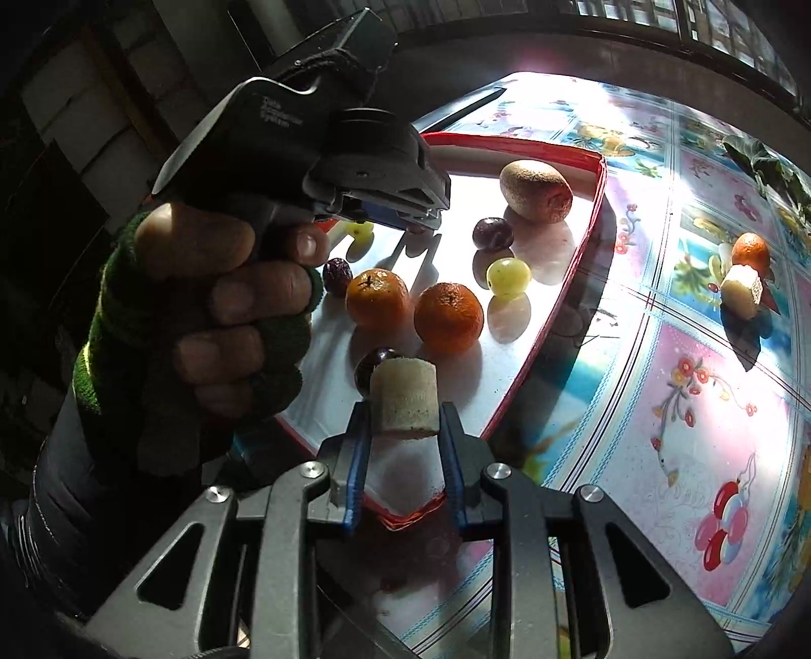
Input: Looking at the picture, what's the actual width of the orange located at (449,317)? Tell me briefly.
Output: The estimated width of the orange located at (449,317) is 3.5 cm.
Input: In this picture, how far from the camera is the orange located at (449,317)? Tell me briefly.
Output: In camera coordinates, the orange located at (449,317) has a depth of 14.5 cm.
